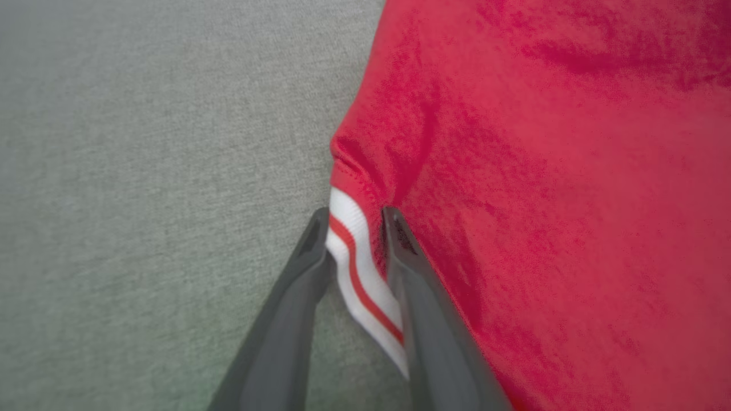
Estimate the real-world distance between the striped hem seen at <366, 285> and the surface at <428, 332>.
2.9 cm
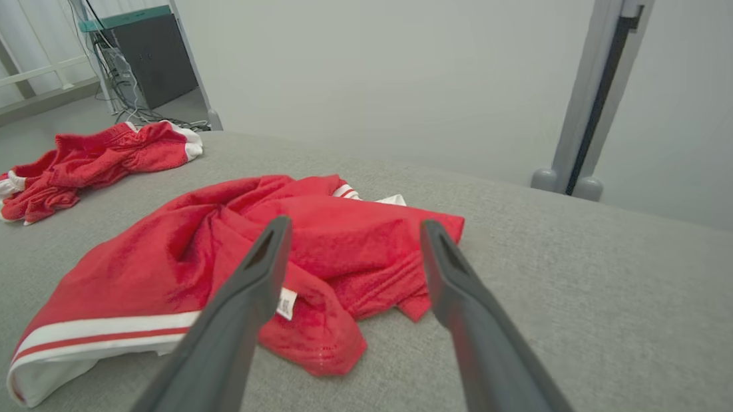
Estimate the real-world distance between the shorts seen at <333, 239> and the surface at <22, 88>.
331.0 cm
